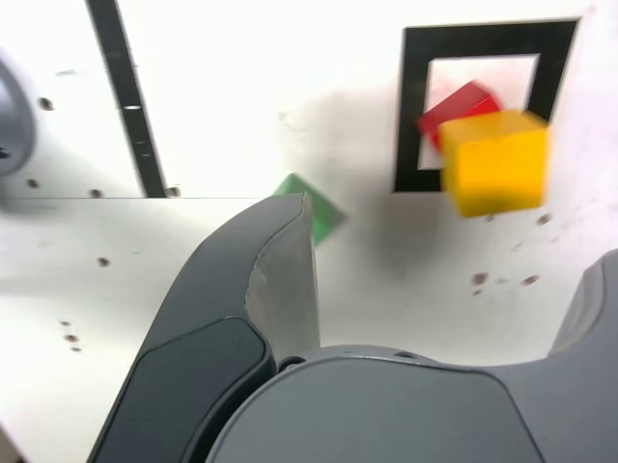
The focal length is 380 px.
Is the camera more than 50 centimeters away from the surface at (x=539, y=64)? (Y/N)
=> N.
